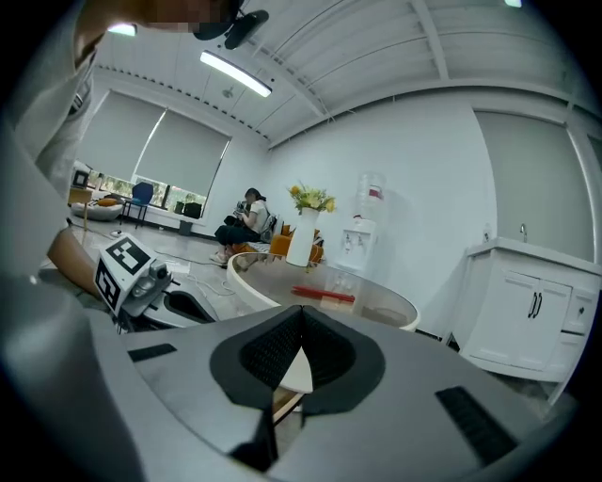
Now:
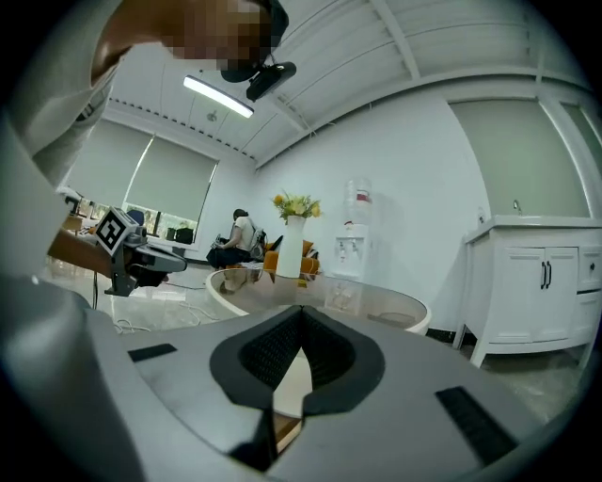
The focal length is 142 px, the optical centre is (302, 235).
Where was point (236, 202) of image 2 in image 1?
[247, 181]
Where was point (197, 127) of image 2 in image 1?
[211, 102]
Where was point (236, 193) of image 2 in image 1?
[247, 171]
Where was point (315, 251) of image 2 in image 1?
[321, 239]
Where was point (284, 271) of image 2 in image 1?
[294, 259]
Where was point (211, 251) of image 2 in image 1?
[220, 229]
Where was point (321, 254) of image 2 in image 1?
[326, 242]
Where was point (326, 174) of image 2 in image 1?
[341, 163]
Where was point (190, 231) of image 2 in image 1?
[198, 205]
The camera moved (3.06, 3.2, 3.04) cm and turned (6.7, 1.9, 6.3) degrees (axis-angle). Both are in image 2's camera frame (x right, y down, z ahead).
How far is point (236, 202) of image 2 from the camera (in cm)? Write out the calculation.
Same point in image 1: (247, 181)
Lens distortion: small
Corrected for the turn = (247, 181) rotated by (-6.7, -1.9, -6.3) degrees = (239, 205)
Shift in x = 239 - 236 = 3 px, too small to triangulate
Depth: about 336.5 cm
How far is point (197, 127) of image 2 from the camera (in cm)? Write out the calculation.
Same point in image 1: (211, 102)
Lens distortion: too large to triangulate
Depth: about 234.2 cm
